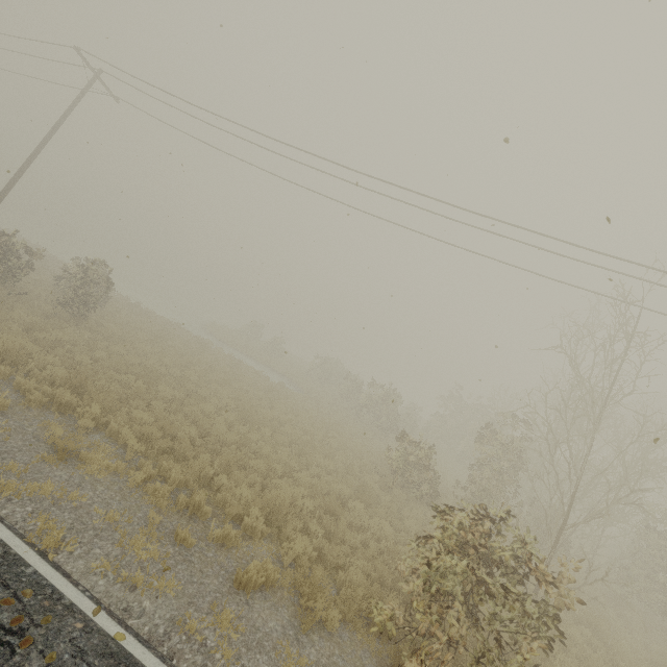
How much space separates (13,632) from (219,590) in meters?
2.82

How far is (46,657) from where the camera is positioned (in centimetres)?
371

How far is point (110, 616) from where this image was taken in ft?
14.7

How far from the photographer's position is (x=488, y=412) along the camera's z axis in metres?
30.1

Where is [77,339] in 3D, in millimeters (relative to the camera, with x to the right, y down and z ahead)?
(-10657, 239, 13891)

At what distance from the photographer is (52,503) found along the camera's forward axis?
19.3 feet

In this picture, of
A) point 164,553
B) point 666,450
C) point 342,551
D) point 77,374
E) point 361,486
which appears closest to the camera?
point 164,553

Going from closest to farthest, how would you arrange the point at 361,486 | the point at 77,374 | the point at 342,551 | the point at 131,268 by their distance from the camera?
1. the point at 342,551
2. the point at 77,374
3. the point at 361,486
4. the point at 131,268

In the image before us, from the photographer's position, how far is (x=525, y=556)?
6.14m

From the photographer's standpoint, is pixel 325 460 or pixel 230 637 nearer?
pixel 230 637

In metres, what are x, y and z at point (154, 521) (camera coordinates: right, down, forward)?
(-3.35, 3.53, 6.25)

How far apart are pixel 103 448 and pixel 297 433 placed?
8.47 meters

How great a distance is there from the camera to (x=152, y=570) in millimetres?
5570

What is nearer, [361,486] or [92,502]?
[92,502]

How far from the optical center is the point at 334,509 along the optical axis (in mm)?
9875

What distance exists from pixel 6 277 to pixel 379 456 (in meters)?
19.2

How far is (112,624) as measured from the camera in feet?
14.4

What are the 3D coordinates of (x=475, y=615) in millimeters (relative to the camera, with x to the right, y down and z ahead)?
(2518, 4989, 5902)

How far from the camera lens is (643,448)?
14.8m

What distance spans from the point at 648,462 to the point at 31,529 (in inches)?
767

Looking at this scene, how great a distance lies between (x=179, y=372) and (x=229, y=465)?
23.6 ft

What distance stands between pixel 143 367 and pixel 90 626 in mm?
11046
